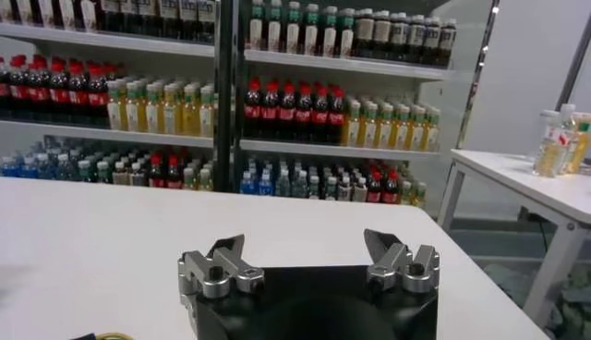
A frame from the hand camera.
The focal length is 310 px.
<question>I need to know which is nearer the camera, the surface at x=470, y=212 or the surface at x=98, y=134.
[A] the surface at x=470, y=212
[B] the surface at x=98, y=134</question>
<answer>B</answer>
<question>Report the depth value at the surface at x=124, y=36.
[A] 2.7ft
[B] 3.8ft</question>
<answer>B</answer>
<question>Note to self: check how much farther the surface at x=71, y=164 is from the camera than the surface at x=116, y=248.
[A] 4.1ft
[B] 2.9ft</question>
<answer>B</answer>
<question>dist the surface at x=124, y=36 to the surface at x=116, y=248?
[A] 7.6ft
[B] 3.5ft
[C] 16.7ft</question>
<answer>B</answer>
<question>depth of the surface at x=416, y=154
[A] 7.9ft
[B] 2.4ft
[C] 14.3ft
[D] 4.4ft</question>
<answer>D</answer>
<question>Let me know whether the surface at x=160, y=169 is farther from the camera than 9ft.
[A] No
[B] Yes</question>
<answer>A</answer>
